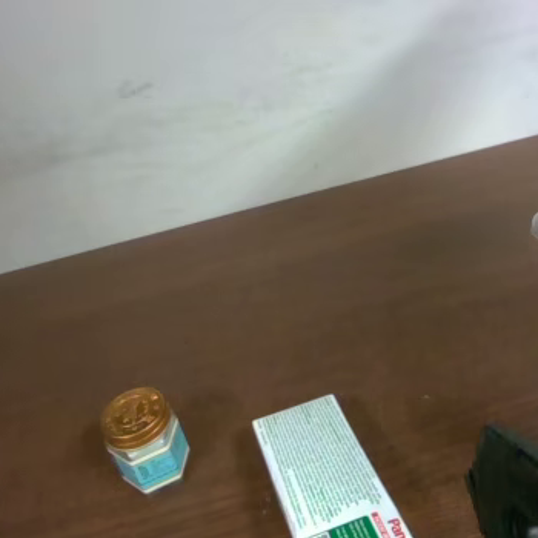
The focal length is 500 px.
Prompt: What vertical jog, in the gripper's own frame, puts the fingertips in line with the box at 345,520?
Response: down 122 millimetres

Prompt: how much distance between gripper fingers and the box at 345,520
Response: about 154 millimetres

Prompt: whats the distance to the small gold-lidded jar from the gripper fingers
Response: about 197 millimetres

